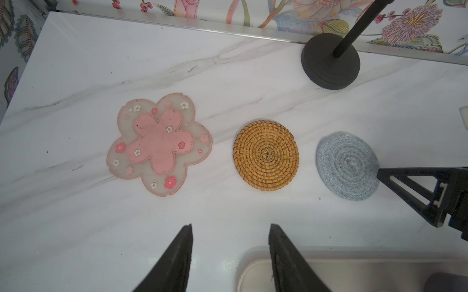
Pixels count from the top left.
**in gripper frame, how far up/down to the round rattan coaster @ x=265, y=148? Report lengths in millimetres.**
It's 40 millimetres down.

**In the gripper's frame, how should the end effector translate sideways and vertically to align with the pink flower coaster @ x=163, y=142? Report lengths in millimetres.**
Move 103 millimetres to the left and 28 millimetres down.

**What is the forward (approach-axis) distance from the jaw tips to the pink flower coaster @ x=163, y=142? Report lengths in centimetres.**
It's 16.9 centimetres.

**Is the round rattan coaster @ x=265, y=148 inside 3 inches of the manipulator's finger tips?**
Nope.

